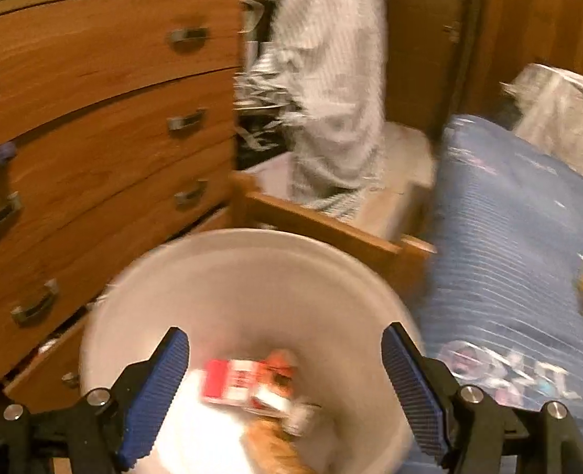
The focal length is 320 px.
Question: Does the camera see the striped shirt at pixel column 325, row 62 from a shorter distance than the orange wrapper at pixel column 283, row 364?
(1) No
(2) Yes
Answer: 1

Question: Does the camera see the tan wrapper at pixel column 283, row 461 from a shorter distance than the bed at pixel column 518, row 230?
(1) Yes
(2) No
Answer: 1

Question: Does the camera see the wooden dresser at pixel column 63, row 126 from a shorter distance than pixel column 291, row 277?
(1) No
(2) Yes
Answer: 1

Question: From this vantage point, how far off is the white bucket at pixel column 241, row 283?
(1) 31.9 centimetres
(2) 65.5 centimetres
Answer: 1

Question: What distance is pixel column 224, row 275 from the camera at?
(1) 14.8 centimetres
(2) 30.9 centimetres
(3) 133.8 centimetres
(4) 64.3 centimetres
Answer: 2

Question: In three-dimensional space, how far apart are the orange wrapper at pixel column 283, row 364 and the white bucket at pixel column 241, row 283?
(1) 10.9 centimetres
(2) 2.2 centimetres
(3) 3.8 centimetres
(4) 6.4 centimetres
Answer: 1

